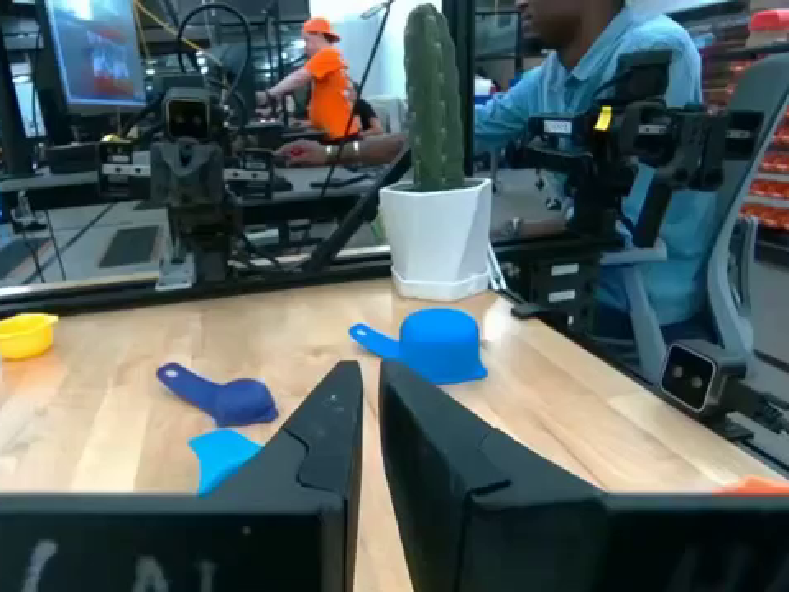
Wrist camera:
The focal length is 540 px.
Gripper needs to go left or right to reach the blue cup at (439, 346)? Right.
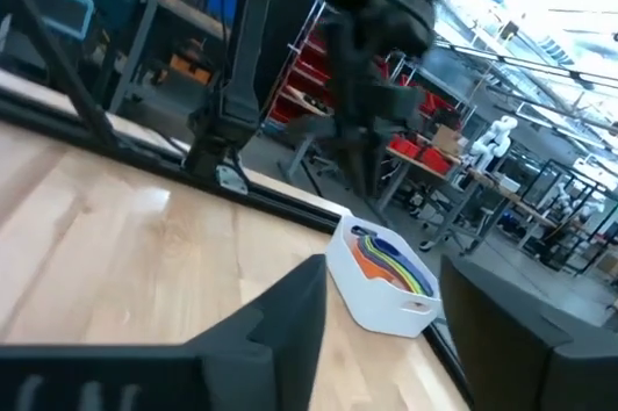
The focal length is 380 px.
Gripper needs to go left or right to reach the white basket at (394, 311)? Right.
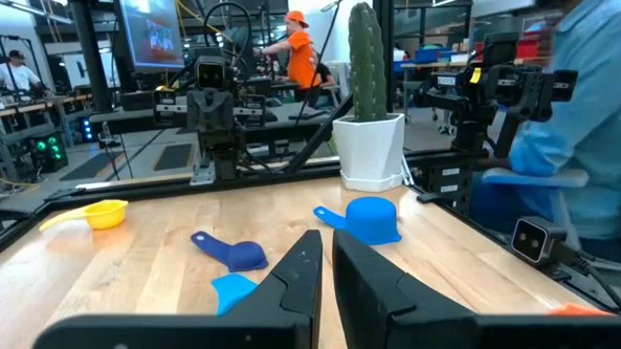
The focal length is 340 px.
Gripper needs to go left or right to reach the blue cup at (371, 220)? Right.
